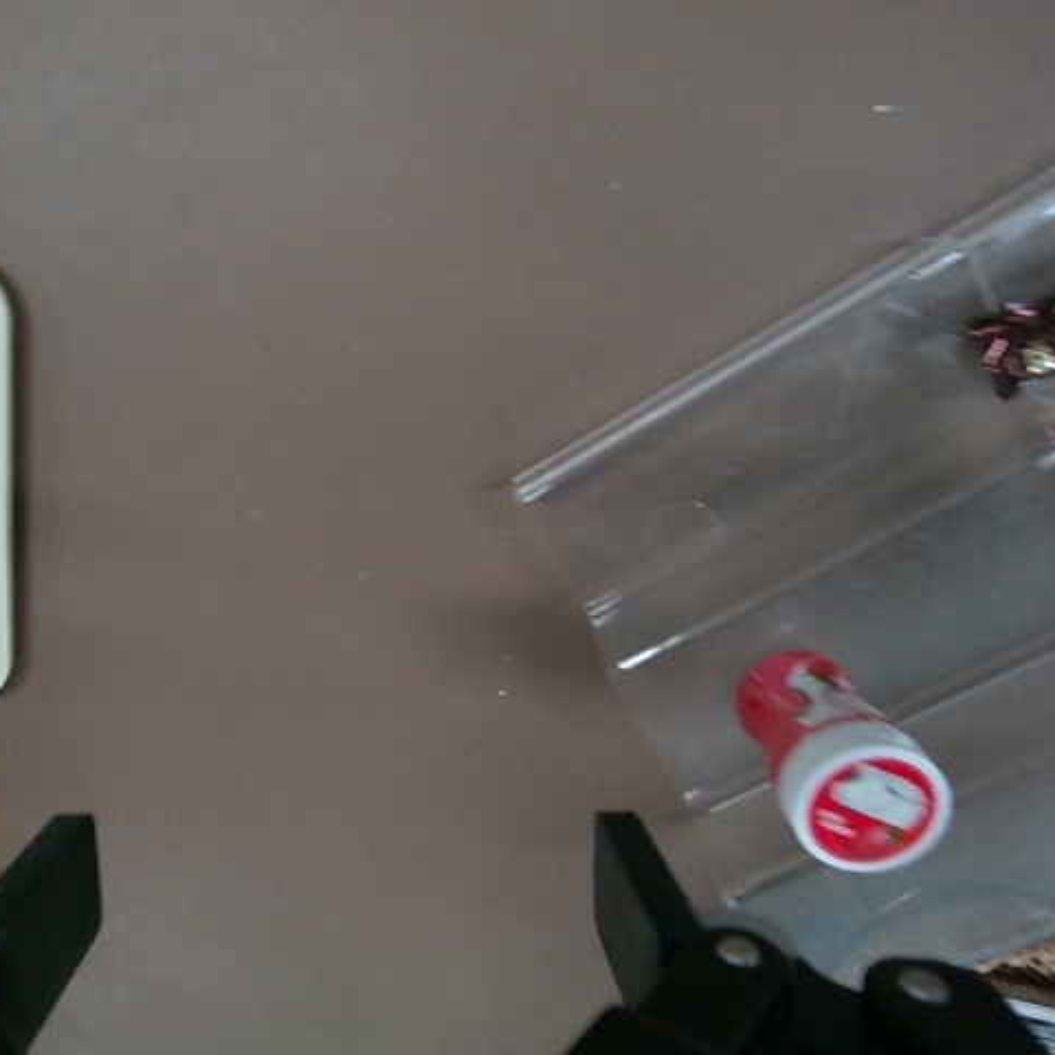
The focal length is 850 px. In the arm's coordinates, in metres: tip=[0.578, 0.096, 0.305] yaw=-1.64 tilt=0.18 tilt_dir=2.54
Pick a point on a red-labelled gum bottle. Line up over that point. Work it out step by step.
Red-labelled gum bottle: pixel (838, 759)
Where the gripper would land: (441, 464)
Gap right in the picture ≈ 0.150 m
Gap up in the picture ≈ -0.071 m
Picture right, in the arm's axes = (cos(yaw), sin(yaw)) = (cos(-1.64), sin(-1.64)) = (-0.069, -0.998)
Picture up, in the arm's axes = (-sin(yaw), cos(yaw)) = (0.998, -0.069)
Move = gap right · picture right + gap up · picture up = 0.150 · (-0.069, -0.998) + (-0.071) · (0.998, -0.069) = (-0.081, -0.145) m
Target = tip + move = (0.578, 0.096) + (-0.081, -0.145) = (0.497, -0.049) m
Length of the move = √((-0.081)² + (-0.145)²) = 0.166 m
Lined up before moving (within 0.02 m)? 0.166 ≥ 0.02, so no
